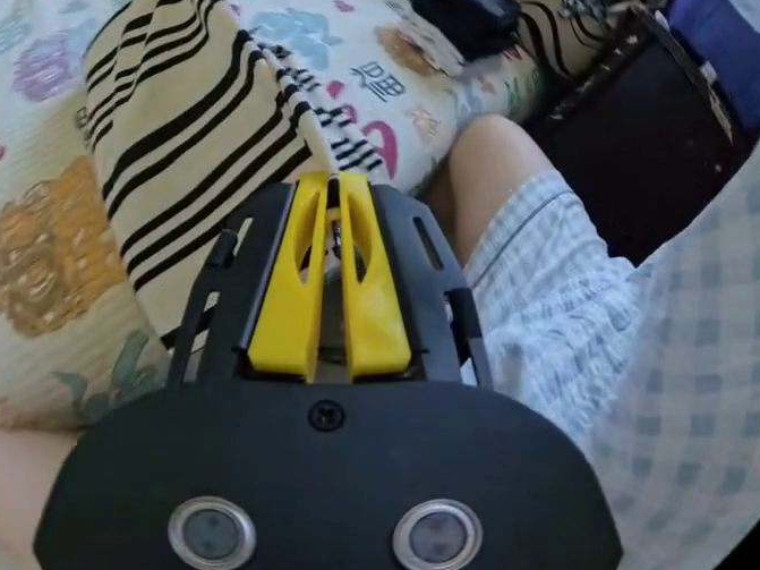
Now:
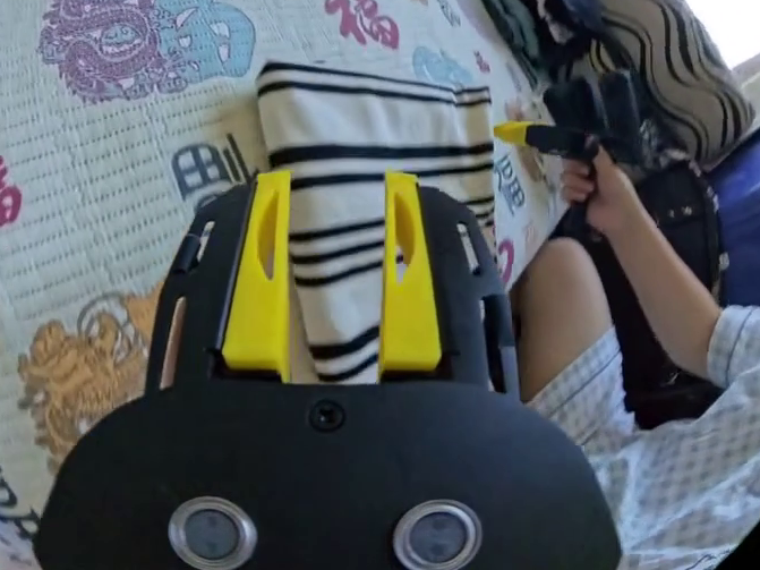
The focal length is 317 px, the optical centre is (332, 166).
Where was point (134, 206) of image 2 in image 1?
[56, 139]
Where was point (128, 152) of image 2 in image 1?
[55, 117]
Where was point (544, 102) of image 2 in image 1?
[414, 11]
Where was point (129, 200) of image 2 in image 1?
[54, 137]
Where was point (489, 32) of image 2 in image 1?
out of view
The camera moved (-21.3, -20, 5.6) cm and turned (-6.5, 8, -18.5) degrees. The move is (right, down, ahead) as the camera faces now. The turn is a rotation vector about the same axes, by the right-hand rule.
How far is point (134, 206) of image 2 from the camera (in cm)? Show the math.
Same point in image 1: (56, 139)
Lens distortion: too large to triangulate
Depth: about 18.1 cm
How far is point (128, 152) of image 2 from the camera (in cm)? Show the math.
Same point in image 1: (55, 117)
Lens distortion: too large to triangulate
Depth: about 18.7 cm
